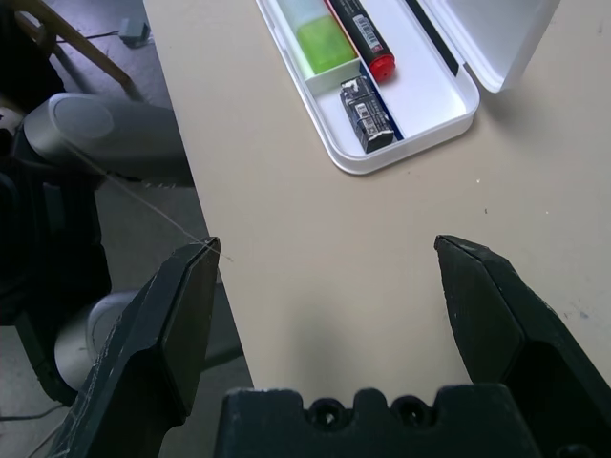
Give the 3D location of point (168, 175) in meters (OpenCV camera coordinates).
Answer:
(-0.171, -0.067, 0.489)

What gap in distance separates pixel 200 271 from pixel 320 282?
10.4 centimetres

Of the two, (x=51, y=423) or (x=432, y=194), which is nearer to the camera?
(x=432, y=194)

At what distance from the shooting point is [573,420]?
6.8cm

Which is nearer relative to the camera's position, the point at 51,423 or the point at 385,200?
the point at 385,200

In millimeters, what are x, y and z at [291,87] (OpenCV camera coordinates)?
(-5, -89, 239)

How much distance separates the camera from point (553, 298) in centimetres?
17.9

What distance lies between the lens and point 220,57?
25.4cm

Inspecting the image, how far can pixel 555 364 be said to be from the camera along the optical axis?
0.073 metres

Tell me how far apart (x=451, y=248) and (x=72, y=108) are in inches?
16.79

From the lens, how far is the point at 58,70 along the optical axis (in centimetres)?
137.5

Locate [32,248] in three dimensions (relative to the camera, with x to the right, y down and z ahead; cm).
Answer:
(-22.6, 1.9, 31.6)

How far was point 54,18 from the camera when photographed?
3.442ft

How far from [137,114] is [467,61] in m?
0.377

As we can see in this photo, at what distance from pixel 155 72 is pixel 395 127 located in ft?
4.368

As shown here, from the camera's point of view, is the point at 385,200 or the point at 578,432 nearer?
the point at 578,432

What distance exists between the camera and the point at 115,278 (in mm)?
1101

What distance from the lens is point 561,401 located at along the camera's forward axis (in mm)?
71

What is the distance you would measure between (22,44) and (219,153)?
796mm

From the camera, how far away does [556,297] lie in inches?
7.03

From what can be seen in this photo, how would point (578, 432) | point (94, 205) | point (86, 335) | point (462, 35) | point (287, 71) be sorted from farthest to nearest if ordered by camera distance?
point (94, 205) > point (86, 335) > point (287, 71) > point (462, 35) > point (578, 432)

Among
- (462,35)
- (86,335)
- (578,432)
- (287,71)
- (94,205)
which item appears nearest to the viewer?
(578,432)

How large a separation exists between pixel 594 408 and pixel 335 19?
0.237 m
